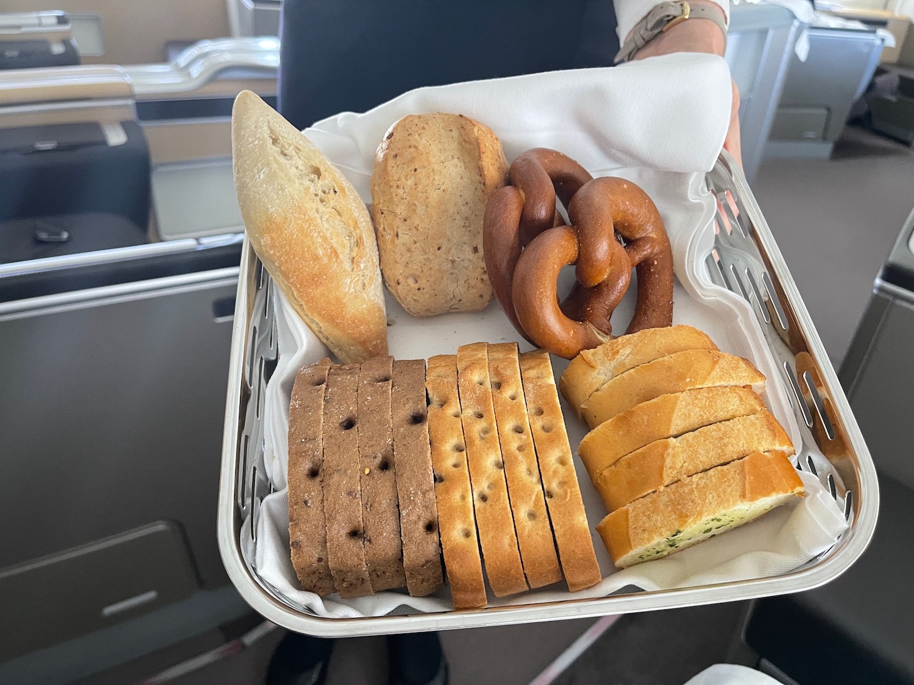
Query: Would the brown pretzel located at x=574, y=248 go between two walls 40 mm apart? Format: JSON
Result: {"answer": false}
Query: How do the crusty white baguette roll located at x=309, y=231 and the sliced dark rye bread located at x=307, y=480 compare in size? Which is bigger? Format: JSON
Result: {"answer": "crusty white baguette roll"}
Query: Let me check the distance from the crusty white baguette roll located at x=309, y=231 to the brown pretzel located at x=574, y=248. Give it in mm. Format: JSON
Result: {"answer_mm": 116}
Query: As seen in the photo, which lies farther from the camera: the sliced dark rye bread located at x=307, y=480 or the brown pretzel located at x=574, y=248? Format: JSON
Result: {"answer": "brown pretzel"}
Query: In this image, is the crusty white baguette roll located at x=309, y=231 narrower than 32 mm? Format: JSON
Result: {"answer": false}
